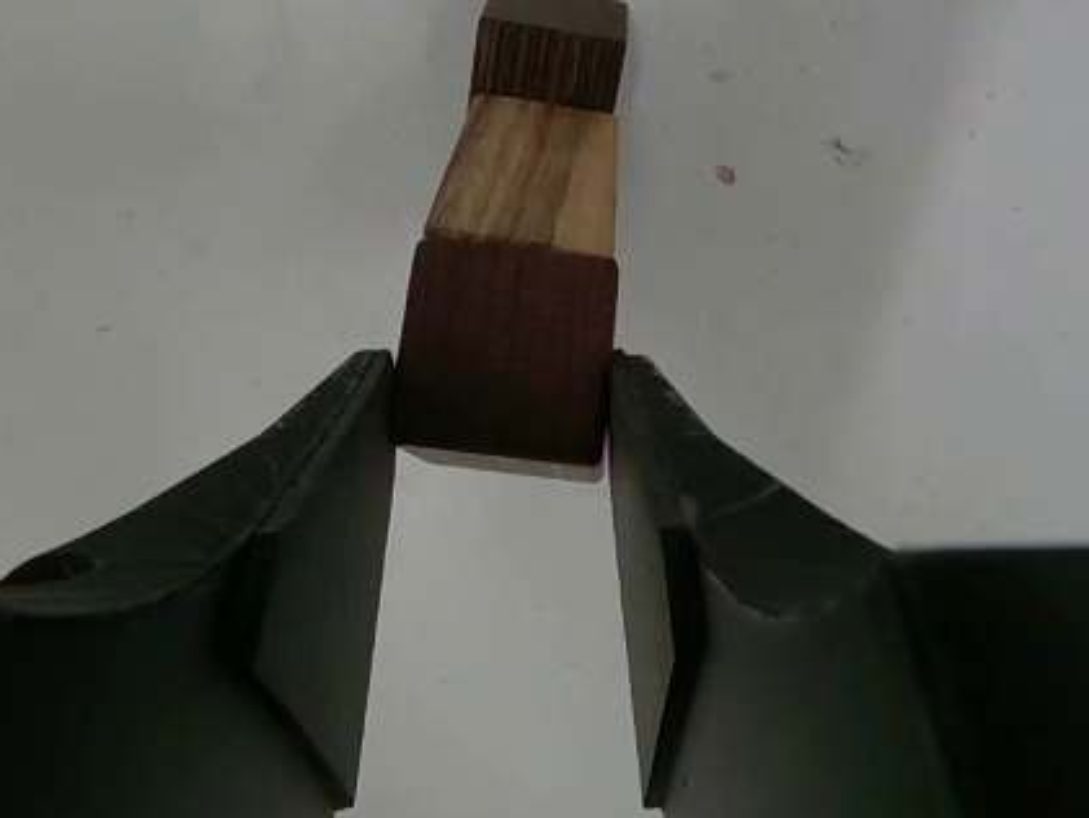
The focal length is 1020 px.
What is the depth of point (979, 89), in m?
0.225
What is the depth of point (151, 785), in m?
0.062
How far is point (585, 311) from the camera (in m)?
0.141
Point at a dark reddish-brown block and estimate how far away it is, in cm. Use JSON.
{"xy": [510, 327], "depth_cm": 14.1}
